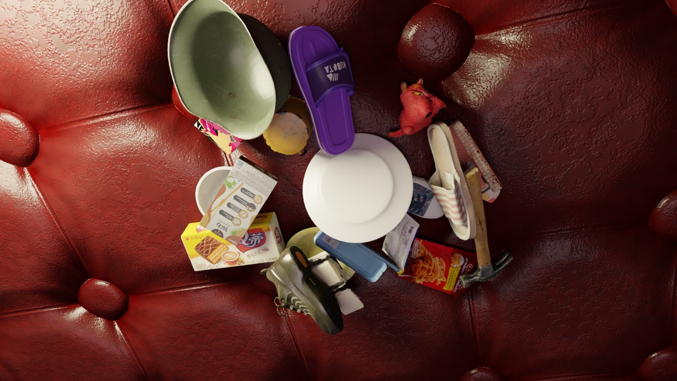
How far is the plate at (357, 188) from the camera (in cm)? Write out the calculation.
Opposite edges: (302, 188), (412, 188)
Real span across the view ≈ 23.8 cm
Span in the image = 412 − 302 = 110 px
Focal length ≈ 490 px
Depth = focal length × real span / span in the image = 490 × 23.8 / 110 = 106.0 cm
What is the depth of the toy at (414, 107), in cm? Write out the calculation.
Opposite edges: (419, 79), (419, 131)
Real span across the view ≈ 10.9 cm
Span in the image = 131 − 79 = 52 px
Depth = focal length × real span / span in the image = 490 × 10.9 / 52 = 102.7 cm
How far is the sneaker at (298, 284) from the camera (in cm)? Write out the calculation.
Opposite edges: (280, 253), (339, 332)
Real span across the view ≈ 23.2 cm
Span in the image = √((339 − 280)² + (332 − 253)²) = 99 px
Depth = focal length × real span / span in the image = 490 × 23.2 / 99 = 114.8 cm
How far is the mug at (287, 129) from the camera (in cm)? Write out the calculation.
Opposite edges: (289, 96), (289, 155)
Real span across the view ≈ 12.4 cm
Span in the image = 155 − 96 = 59 px
Depth = focal length × real span / span in the image = 490 × 12.4 / 59 = 103.0 cm
